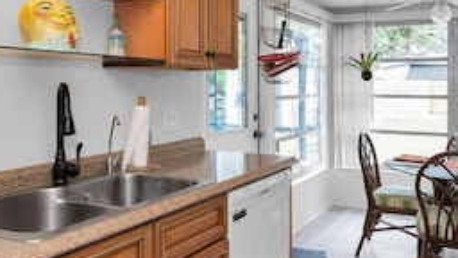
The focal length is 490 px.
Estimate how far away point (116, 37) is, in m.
2.22
